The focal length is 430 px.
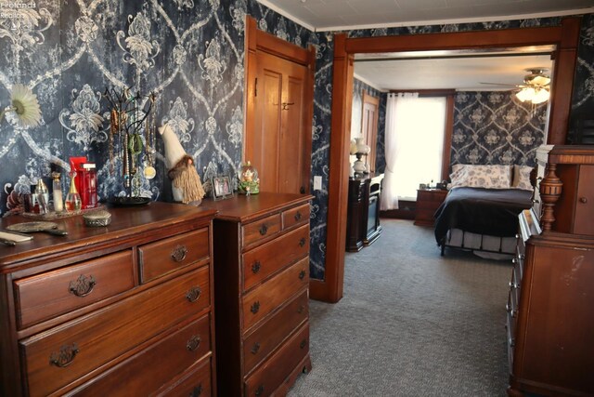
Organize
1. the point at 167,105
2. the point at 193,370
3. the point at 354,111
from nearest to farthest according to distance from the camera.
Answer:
1. the point at 193,370
2. the point at 167,105
3. the point at 354,111

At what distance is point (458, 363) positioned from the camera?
291cm

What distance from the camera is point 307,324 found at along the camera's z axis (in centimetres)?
274

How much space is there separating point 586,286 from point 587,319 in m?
0.18

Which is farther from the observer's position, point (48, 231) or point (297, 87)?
point (297, 87)

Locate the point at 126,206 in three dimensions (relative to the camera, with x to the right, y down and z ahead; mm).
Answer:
(-725, 36, 1846)

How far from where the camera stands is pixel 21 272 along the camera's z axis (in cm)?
108

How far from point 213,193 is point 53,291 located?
4.32ft

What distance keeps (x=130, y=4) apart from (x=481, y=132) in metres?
6.91

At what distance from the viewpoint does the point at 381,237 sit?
6.55 metres

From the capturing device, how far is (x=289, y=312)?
8.11 feet

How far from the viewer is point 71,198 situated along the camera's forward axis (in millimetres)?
1632

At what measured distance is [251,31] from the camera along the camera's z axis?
2.95 metres

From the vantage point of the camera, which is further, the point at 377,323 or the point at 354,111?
the point at 354,111

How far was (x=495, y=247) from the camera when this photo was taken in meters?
5.42

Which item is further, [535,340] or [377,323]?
[377,323]

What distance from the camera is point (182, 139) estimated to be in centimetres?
239

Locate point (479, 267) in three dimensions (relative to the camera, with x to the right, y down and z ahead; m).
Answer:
(2.19, 0.82, 5.20)

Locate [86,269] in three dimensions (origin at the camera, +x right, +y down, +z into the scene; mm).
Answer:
(-606, 203, 1250)

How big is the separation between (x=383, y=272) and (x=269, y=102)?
2.46 m

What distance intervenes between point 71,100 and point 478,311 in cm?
351

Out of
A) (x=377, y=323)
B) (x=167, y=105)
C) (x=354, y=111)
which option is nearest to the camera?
(x=167, y=105)

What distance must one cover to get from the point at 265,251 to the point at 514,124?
669 centimetres
